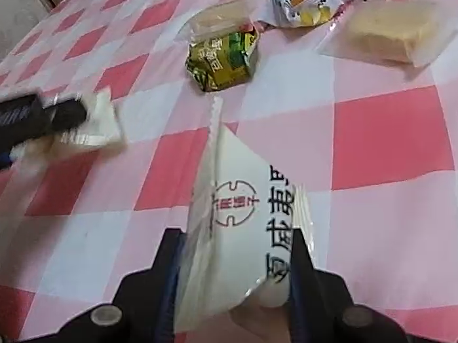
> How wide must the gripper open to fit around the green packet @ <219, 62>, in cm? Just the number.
4.6
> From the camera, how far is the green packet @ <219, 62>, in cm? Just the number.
24.8
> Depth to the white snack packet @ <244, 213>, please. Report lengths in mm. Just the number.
114
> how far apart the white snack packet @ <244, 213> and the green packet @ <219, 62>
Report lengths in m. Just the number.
0.151
